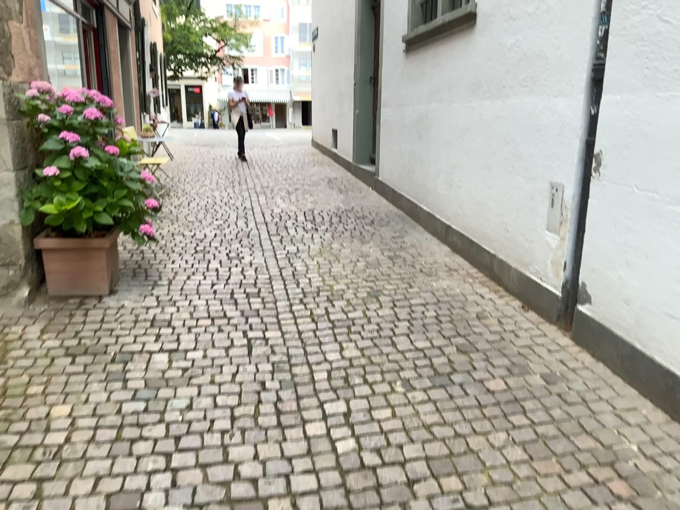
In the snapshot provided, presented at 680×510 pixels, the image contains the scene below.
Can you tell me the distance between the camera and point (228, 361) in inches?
116

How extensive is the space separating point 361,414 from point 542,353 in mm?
1101

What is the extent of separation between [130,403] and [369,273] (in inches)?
85.3

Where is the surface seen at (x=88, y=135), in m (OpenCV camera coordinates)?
(-1.63, -0.79, 3.71)

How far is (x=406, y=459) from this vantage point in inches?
85.7

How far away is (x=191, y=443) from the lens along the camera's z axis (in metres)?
2.26

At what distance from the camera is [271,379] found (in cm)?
278

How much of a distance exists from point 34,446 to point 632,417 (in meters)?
2.44

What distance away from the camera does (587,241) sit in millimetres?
2984

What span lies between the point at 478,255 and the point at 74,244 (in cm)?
285

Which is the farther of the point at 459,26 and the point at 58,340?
the point at 459,26

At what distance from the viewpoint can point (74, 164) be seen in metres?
3.38

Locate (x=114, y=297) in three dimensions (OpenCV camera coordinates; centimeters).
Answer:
(-145, 28, 370)

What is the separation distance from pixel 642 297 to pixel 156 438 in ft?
7.21

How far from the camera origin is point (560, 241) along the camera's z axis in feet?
10.5

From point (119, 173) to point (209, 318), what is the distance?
111 cm

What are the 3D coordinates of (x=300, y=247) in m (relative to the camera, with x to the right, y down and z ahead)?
(-0.30, -0.07, 4.93)

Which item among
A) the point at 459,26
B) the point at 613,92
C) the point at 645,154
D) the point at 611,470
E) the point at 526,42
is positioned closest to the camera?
the point at 611,470

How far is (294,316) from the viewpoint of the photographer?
3.53 meters

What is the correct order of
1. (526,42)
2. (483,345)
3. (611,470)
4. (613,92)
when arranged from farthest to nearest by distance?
(526,42), (483,345), (613,92), (611,470)

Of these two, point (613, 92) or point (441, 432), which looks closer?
point (441, 432)

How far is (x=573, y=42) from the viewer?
3.01 meters

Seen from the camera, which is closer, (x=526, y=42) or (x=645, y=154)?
(x=645, y=154)
